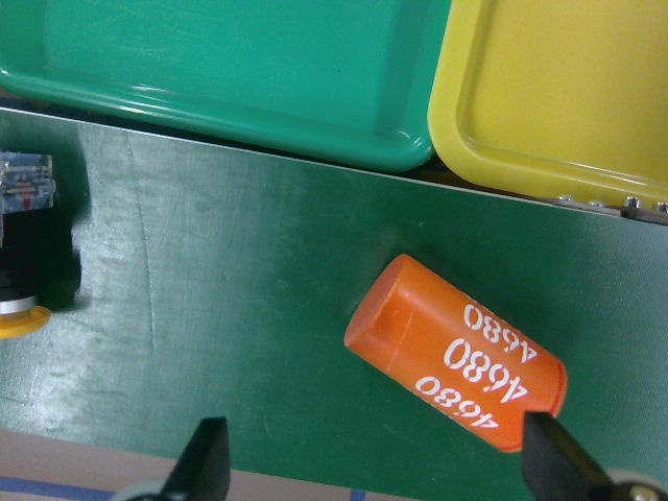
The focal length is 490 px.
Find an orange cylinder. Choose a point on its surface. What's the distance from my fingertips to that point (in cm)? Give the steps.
Where the fingertips would meet: at (371, 425), depth ≈ 16.0 cm
Orange cylinder: at (415, 328), depth ≈ 18.5 cm
Ahead = object depth − fingertip depth = 18.5 − 16.0 = 2.5 cm
Right of the fingertips ≈ 1.9 cm
Down from the fingertips ≈ -2.8 cm
Distance = √(ahead² + right² + down²) = √(2.5² + 1.9² + (-2.8)²) = 4.2 cm
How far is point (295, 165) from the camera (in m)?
0.213
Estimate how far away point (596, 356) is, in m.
0.222
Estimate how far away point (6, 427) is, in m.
0.226
